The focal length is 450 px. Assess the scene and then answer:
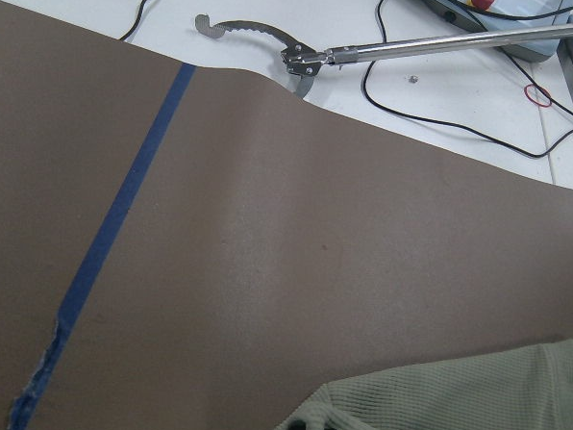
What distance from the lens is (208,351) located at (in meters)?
0.22

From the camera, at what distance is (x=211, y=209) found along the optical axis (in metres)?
0.27

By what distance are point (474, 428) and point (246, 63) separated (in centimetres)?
40.7

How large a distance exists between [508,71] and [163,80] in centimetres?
51.4

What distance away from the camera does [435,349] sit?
0.26 metres

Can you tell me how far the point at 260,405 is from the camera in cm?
21.5

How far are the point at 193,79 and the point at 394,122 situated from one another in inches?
10.58

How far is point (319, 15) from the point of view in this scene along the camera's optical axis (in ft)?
1.89

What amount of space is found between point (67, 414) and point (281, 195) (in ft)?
0.53

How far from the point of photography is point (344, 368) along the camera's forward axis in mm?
236

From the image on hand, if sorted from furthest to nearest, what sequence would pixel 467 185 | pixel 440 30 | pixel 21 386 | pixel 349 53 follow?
pixel 440 30, pixel 349 53, pixel 467 185, pixel 21 386

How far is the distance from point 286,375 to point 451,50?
47.6cm

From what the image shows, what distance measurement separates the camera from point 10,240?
0.743 feet

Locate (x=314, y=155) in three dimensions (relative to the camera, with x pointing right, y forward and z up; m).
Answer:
(0.020, 0.309, 0.041)

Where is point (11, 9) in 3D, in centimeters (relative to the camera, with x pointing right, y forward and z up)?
(-19.2, 30.9, 14.4)

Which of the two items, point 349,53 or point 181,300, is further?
point 349,53

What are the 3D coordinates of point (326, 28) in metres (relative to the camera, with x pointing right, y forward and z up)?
(0.050, 0.567, 0.236)

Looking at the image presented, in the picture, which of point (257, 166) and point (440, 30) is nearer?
point (257, 166)

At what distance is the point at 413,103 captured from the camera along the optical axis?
21.07 inches

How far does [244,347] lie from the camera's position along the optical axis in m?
0.23

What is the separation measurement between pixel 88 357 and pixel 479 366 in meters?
0.21

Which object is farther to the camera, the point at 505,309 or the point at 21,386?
the point at 505,309

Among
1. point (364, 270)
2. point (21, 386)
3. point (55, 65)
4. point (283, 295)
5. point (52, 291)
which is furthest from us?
point (55, 65)
